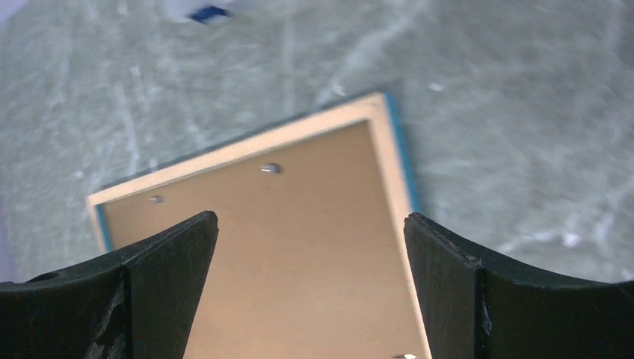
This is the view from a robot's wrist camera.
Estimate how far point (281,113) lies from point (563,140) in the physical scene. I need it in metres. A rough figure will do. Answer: roughly 0.22 metres
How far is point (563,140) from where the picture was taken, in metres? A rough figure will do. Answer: roughly 0.20 metres
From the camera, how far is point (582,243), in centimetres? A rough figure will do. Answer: roughly 20 centimetres
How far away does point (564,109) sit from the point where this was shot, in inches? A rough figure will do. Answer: roughly 8 inches
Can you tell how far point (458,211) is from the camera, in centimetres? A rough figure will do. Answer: roughly 24 centimetres
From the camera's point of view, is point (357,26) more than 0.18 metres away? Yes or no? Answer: yes
